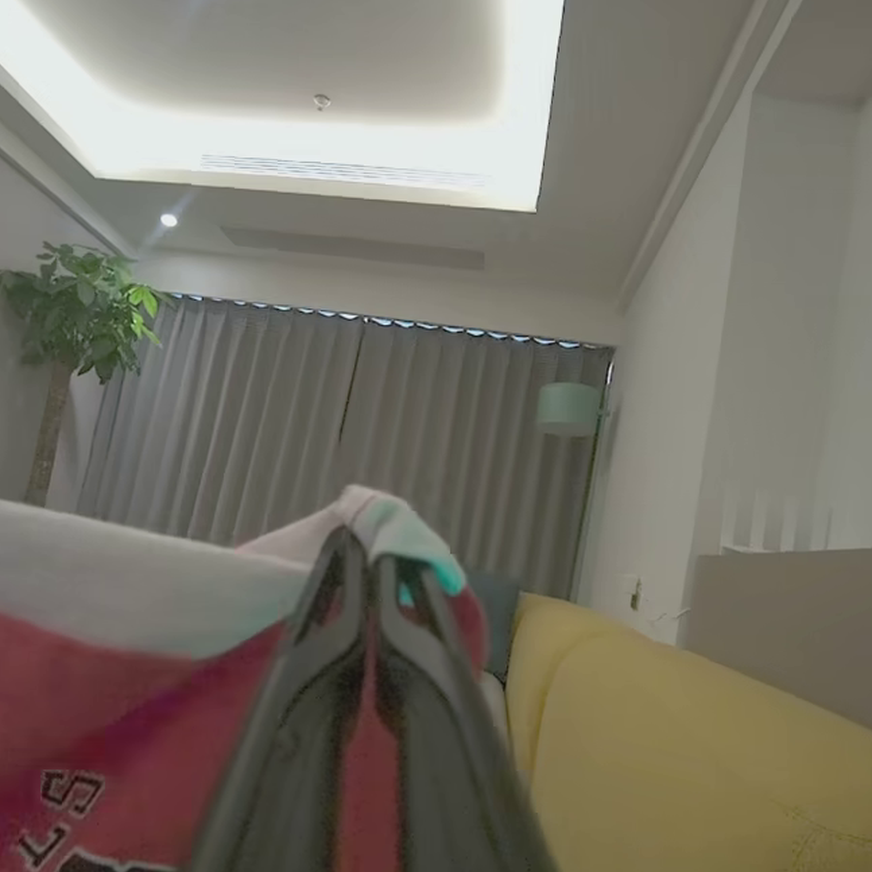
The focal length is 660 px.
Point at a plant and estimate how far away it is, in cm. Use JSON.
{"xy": [85, 309], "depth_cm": 328.6}
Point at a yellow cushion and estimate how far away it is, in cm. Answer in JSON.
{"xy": [732, 807], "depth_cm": 47.8}
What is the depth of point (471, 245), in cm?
349.7
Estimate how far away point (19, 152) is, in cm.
315.1
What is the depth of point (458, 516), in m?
3.771
